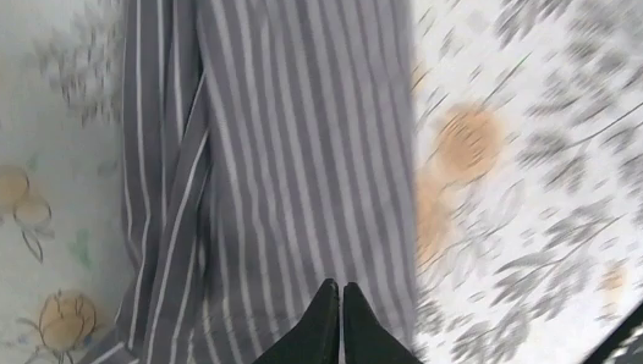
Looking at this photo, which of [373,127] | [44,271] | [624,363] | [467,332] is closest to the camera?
[44,271]

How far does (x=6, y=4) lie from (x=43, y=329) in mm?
97

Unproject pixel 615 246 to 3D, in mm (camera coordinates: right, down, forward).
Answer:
(133, 29, 227)

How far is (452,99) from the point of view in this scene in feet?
0.660

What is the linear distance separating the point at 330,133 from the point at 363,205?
28 millimetres

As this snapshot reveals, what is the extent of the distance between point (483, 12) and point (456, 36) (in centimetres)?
1.5

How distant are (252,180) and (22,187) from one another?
0.068 metres

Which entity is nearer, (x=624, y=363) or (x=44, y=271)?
(x=44, y=271)

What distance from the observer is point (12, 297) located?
16.1 centimetres

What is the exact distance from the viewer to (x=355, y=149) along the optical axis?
0.185 metres

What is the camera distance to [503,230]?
0.210m

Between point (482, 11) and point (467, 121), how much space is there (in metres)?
0.042

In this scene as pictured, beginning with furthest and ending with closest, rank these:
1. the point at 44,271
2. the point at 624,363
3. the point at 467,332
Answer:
the point at 624,363
the point at 467,332
the point at 44,271

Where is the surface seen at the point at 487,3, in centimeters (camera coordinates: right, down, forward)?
(6.4, -6.9, 20.4)

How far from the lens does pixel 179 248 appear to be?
16.8 cm

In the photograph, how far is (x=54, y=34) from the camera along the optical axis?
163 millimetres

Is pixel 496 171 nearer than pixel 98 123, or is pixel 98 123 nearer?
pixel 98 123

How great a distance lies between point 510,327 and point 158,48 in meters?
0.171

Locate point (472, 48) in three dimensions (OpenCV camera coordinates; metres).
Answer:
(0.058, -0.051, 0.203)

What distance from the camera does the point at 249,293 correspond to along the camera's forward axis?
6.89 inches

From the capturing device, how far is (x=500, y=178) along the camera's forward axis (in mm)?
208

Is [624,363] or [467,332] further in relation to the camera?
[624,363]

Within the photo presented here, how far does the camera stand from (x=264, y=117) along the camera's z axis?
177 millimetres
